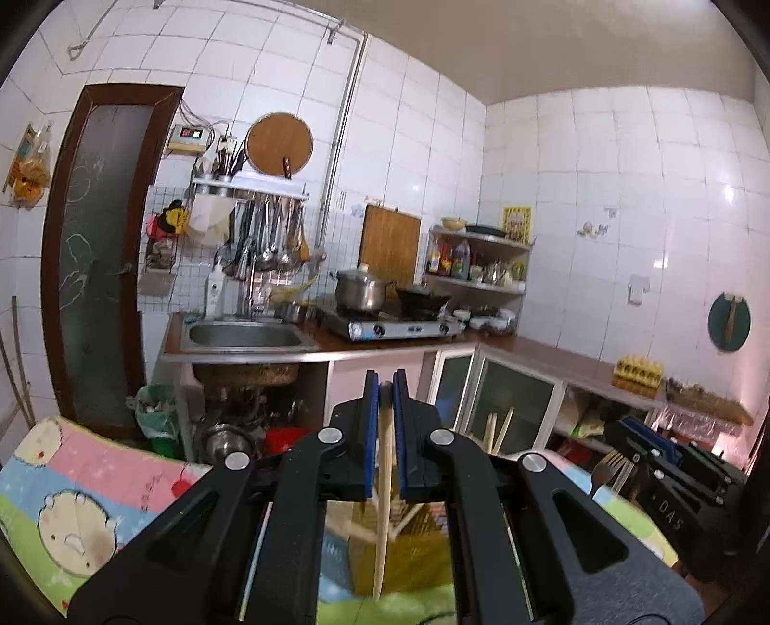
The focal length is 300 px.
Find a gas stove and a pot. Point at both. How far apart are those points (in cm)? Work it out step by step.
Gas stove: pixel (354, 326), depth ≈ 120.5 cm
Pot: pixel (359, 289), depth ≈ 132.6 cm
Difference in the image plane ≈ 15.7 cm
Depth difference = 132.6 − 120.5 = 12.1 cm
Distance = √(difference in the image plane² + depth difference²) = √(15.7² + 12.1²) = 19.8 cm
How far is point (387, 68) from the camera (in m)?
1.547
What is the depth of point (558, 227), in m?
1.753
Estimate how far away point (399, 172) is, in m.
1.783
